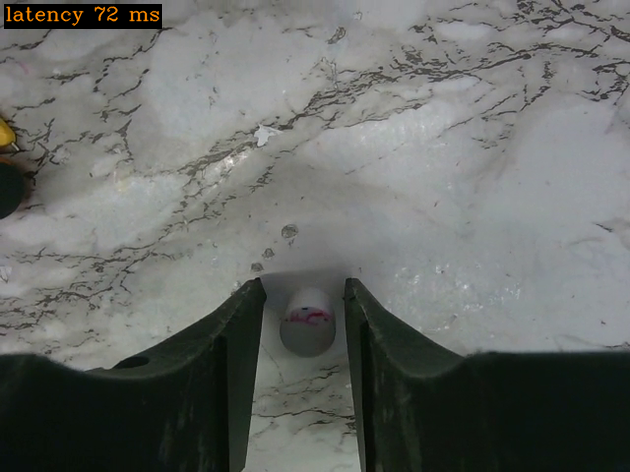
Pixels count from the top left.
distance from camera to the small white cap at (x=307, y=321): 13.4 cm
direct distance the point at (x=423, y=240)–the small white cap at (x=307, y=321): 5.5 cm
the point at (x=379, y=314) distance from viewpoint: 10.6 cm
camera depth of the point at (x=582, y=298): 15.0 cm
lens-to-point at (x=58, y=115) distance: 14.6 cm
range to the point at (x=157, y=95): 14.3 cm
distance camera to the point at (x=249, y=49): 14.0 cm
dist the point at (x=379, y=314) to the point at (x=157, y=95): 11.3 cm
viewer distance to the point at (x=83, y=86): 14.3 cm
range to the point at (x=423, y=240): 14.9 cm
